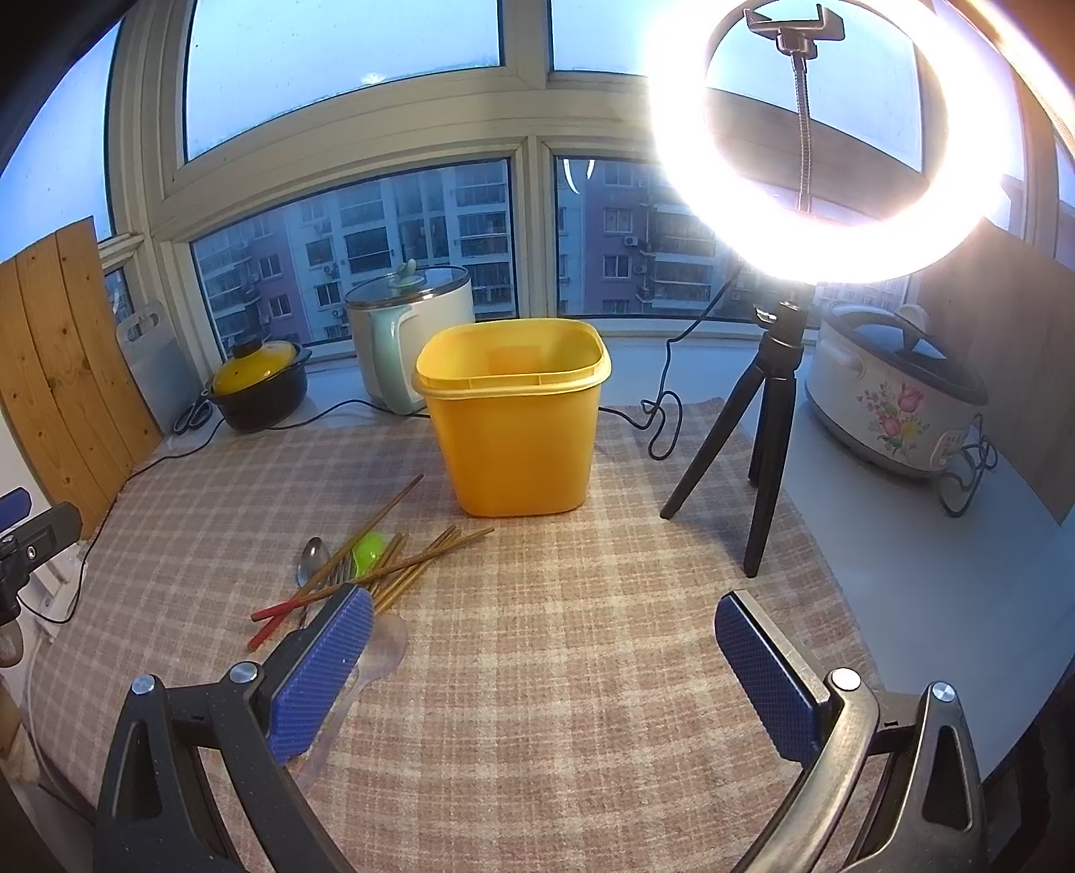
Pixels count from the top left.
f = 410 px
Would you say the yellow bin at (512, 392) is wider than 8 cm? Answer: Yes.
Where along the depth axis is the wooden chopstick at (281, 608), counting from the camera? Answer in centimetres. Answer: Approximately 26.6 cm.
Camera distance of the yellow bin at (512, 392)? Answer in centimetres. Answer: Approximately 26.5 cm.
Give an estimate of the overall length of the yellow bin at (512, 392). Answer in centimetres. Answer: Approximately 17.2 cm.
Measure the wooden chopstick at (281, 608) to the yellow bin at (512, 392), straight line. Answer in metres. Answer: Approximately 0.245 m.
